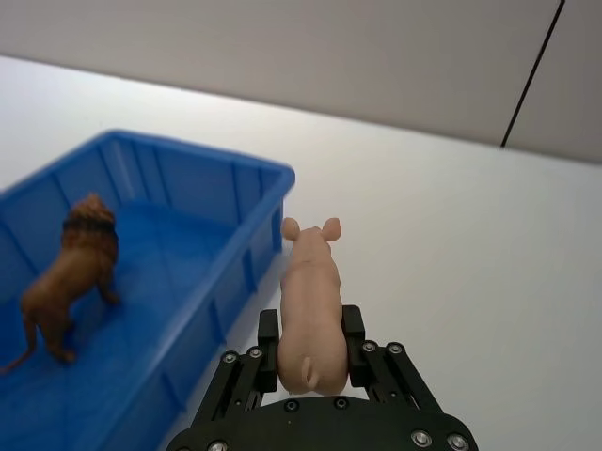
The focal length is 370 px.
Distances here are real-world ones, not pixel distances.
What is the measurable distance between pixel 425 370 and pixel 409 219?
154 millimetres

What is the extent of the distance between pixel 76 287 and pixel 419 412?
0.220 m

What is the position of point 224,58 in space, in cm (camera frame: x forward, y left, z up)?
(52.9, 10.7, 24.1)

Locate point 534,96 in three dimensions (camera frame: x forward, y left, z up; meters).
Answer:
(0.423, -0.272, 0.150)

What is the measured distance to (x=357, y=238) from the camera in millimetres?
331

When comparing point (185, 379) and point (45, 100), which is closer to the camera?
point (185, 379)

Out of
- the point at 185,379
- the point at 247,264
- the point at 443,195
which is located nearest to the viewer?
the point at 185,379

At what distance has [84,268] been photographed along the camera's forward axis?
9.37 inches

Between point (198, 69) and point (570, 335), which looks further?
point (198, 69)

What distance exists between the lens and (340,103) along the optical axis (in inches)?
20.17

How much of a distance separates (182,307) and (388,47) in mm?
402

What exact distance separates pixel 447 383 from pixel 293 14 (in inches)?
17.38

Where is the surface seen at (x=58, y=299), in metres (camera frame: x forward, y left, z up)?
(0.226, 0.148, -0.045)

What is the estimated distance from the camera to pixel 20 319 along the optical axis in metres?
0.254

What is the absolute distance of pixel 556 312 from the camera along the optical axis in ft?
0.900

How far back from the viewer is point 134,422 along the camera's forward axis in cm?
16.7

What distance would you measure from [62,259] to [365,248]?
22.7cm

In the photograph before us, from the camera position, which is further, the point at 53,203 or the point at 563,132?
the point at 563,132

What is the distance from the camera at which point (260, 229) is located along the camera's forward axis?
24.1 centimetres

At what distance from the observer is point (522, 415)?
0.218 meters

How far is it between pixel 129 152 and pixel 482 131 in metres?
0.412

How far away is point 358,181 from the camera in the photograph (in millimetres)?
399

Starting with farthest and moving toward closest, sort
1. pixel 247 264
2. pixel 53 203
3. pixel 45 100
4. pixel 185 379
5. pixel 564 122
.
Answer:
pixel 45 100
pixel 564 122
pixel 53 203
pixel 247 264
pixel 185 379
